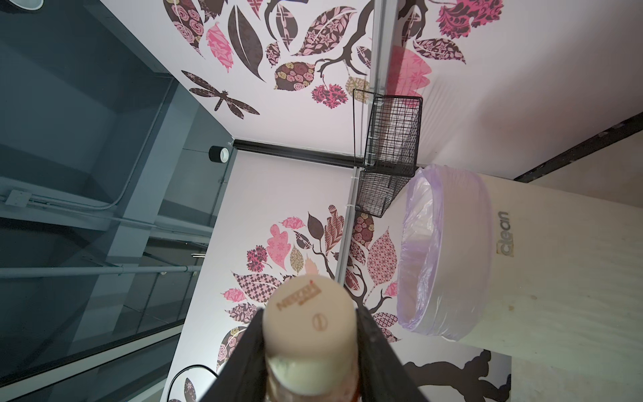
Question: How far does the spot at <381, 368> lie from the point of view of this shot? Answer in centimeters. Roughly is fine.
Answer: about 6 centimeters

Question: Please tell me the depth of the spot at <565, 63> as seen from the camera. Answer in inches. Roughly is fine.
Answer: about 13 inches

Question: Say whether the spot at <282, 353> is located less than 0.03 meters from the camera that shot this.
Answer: nope

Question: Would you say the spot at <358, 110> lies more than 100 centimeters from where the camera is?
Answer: nope

